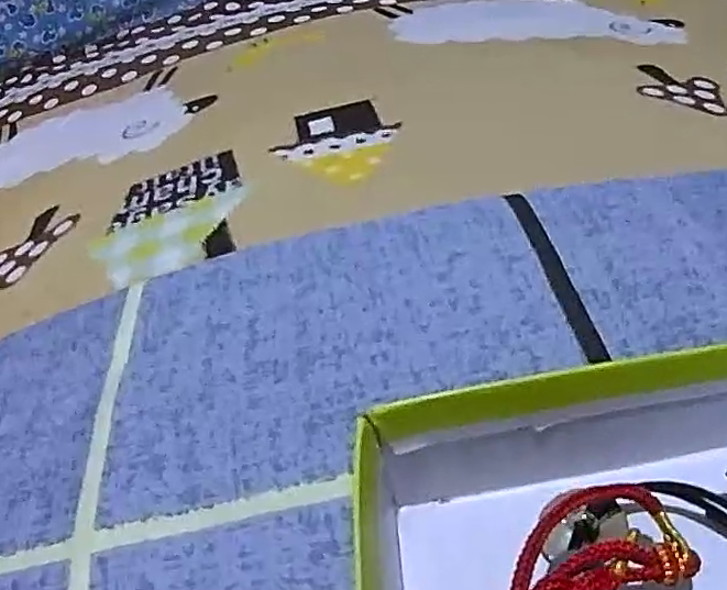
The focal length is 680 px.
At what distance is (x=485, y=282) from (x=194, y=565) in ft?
0.421

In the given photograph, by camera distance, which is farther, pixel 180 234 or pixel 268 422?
pixel 180 234

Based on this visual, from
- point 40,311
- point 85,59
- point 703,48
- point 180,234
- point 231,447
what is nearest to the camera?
point 231,447

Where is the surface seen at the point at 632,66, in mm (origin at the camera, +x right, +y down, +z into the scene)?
(242, -232, 594)

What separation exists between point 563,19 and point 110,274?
62.2cm

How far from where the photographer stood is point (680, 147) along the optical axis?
43.9 cm

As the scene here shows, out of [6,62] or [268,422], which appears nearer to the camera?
[268,422]

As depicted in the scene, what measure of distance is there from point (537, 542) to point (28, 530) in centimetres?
15.1

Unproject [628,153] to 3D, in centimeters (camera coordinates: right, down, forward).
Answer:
(17.7, -10.5, 43.9)

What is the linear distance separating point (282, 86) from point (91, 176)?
0.211m

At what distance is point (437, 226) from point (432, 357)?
74 mm

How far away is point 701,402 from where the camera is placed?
140 millimetres

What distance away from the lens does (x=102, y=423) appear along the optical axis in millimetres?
211

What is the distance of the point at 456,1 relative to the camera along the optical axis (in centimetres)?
89.4

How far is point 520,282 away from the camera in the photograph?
0.221 meters

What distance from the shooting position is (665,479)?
14.1 centimetres

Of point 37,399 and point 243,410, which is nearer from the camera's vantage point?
point 243,410

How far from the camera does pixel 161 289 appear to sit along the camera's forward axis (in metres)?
0.267

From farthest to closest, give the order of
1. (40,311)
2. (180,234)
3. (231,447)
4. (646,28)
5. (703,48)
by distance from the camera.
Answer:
(646,28)
(703,48)
(180,234)
(40,311)
(231,447)

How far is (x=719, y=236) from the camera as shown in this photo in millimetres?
224

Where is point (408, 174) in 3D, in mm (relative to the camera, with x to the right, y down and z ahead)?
(28, -82, 456)

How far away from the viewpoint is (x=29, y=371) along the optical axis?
0.246m

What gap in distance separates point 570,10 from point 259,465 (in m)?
0.798
